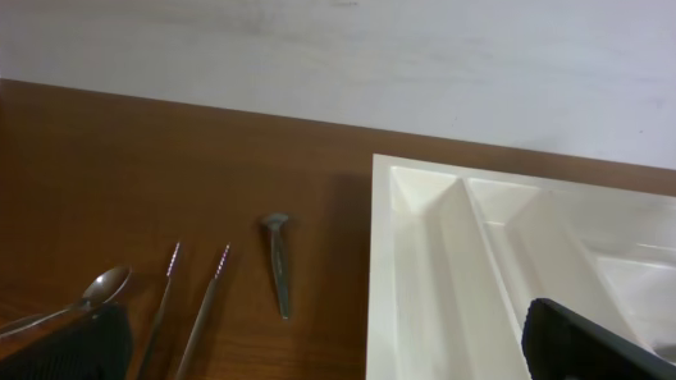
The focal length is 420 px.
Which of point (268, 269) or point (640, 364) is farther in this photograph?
point (268, 269)

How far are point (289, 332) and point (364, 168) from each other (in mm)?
259

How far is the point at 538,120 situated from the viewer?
599mm

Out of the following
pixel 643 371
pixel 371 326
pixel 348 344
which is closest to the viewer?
pixel 643 371

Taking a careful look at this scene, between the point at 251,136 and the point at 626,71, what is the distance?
51.0 centimetres

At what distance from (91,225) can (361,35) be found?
0.40 meters

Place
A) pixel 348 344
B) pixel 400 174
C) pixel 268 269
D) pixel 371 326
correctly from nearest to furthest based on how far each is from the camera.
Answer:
pixel 371 326 → pixel 348 344 → pixel 268 269 → pixel 400 174

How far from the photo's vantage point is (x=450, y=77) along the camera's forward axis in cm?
57.5

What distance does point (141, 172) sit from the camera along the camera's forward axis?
1.446 feet

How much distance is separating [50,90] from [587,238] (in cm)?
73.2

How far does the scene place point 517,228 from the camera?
1.399 ft

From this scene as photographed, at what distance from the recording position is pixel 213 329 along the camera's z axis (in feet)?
0.94

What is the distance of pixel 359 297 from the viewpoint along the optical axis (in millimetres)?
328

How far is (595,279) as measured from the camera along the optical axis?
0.31 meters

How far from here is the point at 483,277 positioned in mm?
317

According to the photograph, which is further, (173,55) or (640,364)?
(173,55)

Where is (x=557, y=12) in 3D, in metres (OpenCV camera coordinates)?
(0.280, -0.227, 0.523)

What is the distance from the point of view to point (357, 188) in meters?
0.47

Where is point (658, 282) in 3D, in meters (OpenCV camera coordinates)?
(0.272, 0.078, 0.357)

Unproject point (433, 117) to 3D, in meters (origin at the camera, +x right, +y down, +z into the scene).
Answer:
(0.139, -0.107, 0.606)

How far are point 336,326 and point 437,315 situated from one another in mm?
81

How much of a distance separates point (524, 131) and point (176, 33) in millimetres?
517

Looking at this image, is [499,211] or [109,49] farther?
[109,49]
